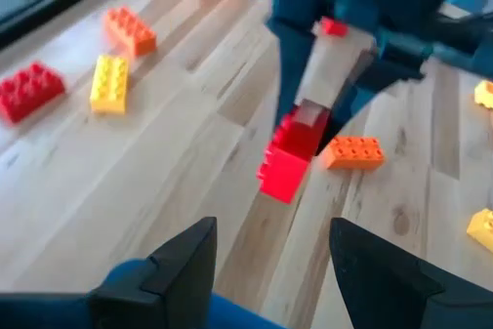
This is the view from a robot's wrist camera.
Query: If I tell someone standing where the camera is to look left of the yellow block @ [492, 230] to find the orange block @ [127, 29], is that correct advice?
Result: Yes.
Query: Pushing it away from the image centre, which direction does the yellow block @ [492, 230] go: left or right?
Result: Right.
